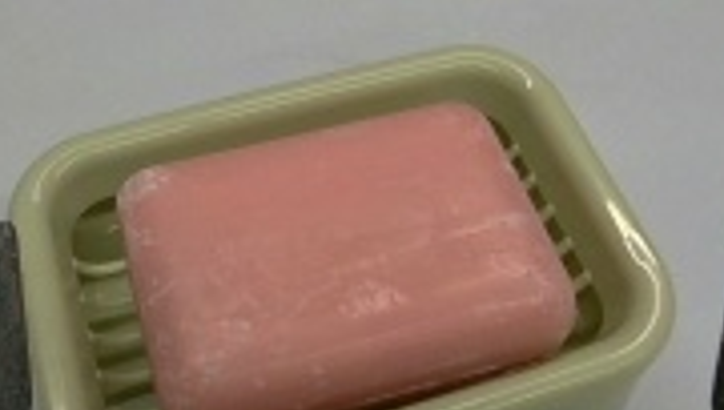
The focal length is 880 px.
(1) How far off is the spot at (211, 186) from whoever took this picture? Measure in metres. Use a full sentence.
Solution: The photo places the spot at (211, 186) at a depth of 0.162 metres.
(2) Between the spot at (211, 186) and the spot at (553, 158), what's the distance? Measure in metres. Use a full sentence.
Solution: The spot at (211, 186) and the spot at (553, 158) are 0.076 metres apart.
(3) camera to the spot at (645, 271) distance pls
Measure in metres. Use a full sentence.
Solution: The estimated depth of the spot at (645, 271) from the camera is 0.175 metres.
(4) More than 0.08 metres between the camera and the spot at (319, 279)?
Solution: yep
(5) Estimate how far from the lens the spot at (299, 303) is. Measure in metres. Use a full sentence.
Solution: The z-distance from the camera to the spot at (299, 303) is 0.152 metres.
